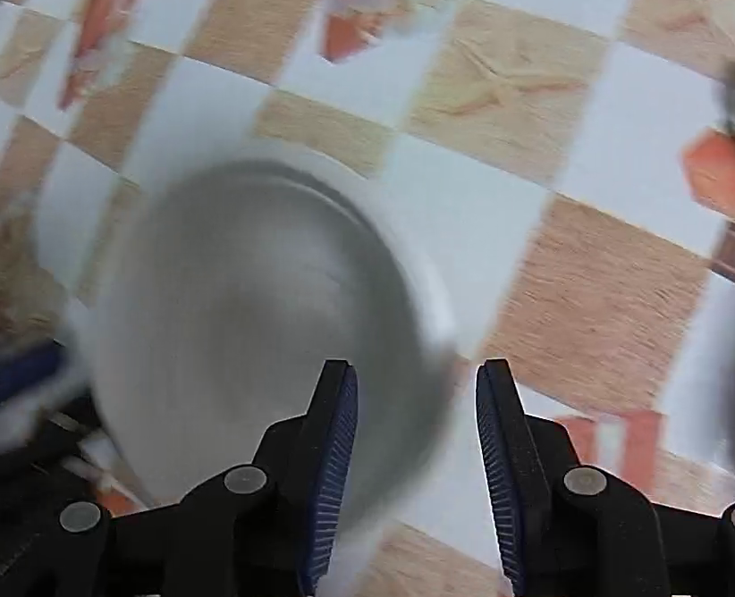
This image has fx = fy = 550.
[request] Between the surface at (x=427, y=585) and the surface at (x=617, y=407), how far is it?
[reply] 9.6 cm
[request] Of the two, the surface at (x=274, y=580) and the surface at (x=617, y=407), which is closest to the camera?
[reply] the surface at (x=274, y=580)
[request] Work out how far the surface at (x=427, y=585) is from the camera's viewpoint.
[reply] 18.7 cm
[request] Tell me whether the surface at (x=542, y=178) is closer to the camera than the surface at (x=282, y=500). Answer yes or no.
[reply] no
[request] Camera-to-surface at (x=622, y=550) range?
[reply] 6.3 cm
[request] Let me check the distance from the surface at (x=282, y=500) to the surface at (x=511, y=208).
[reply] 13.8 cm
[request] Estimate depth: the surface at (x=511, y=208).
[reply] 18.7 cm
